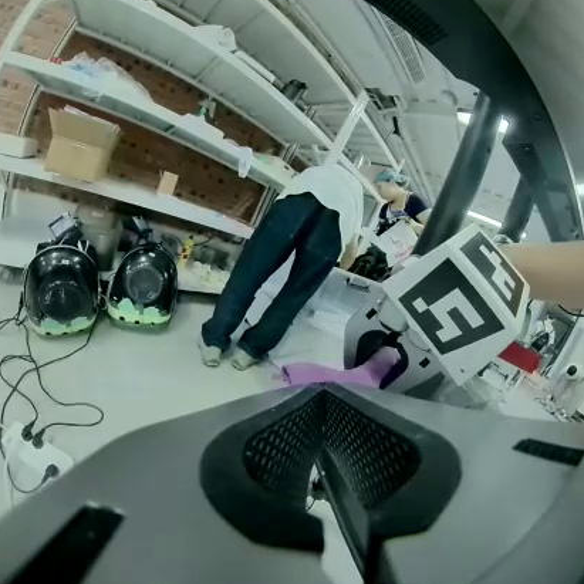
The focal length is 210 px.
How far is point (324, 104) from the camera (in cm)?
161.6
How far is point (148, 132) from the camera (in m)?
1.101
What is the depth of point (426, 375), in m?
0.173
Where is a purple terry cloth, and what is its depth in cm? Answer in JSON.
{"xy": [372, 367], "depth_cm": 21.4}
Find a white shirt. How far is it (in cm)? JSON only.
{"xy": [334, 185], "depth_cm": 80.5}
